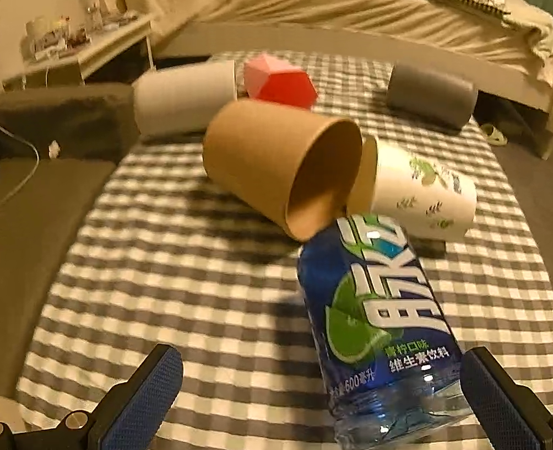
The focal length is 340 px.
Could you estimate how far the spot at (x=237, y=180) is from the camera? In centimetres, please. Roughly is fine. 22 centimeters.
camera to the dark grey cylinder distance pls
In centimetres, please. Roughly is fine. 33 centimeters.
Tell me how far into the scene the brown paper cup sits, measured from the camera. In centimetres, please. Roughly is fine. 20 centimeters.
